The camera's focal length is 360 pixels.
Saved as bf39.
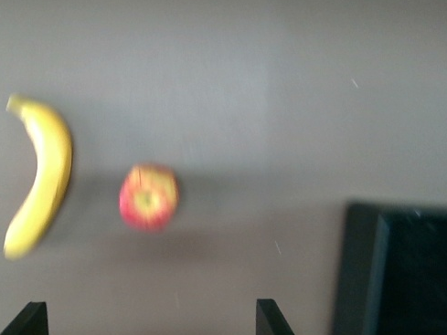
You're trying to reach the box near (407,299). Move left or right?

Looks like right.

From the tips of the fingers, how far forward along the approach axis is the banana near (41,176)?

Roughly 25.3 cm ahead of the tips.

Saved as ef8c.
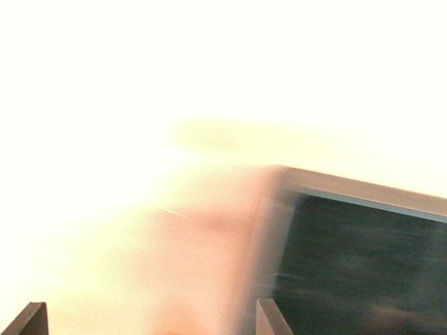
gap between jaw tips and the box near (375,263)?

26.4 cm away.

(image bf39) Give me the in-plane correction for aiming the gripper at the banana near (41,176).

Move 14.8 cm to the left and 3.9 cm up.

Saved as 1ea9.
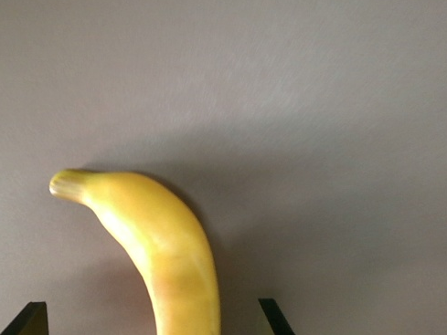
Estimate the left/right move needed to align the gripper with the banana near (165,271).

0.5 cm to the right, approximately.

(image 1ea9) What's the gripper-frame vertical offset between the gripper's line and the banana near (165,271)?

Shift 1.3 cm up to line up.

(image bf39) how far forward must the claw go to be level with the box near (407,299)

About 20.3 cm, forward only.

